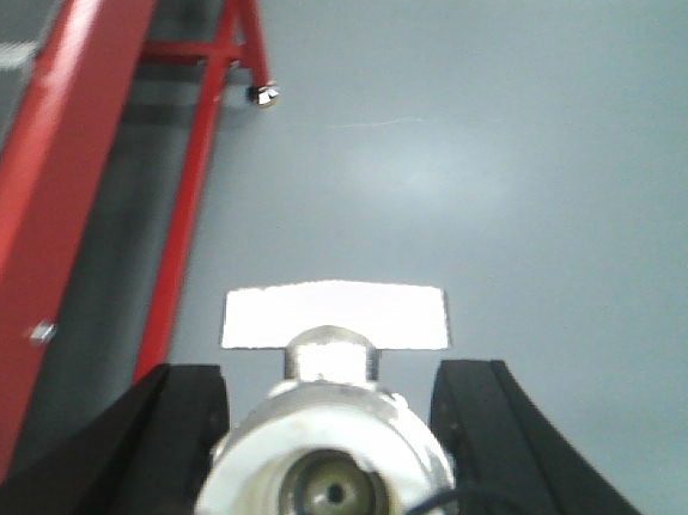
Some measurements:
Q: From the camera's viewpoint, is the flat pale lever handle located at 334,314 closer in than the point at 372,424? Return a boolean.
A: false
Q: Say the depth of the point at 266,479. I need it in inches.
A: Close to 4.3 in.
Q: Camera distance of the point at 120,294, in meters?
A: Roughly 1.274 m.
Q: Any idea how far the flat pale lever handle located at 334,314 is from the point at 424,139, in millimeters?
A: Looks like 1341 mm.
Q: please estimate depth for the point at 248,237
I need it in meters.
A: That's 1.336 m.
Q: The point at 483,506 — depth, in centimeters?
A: It's 9.1 cm away.
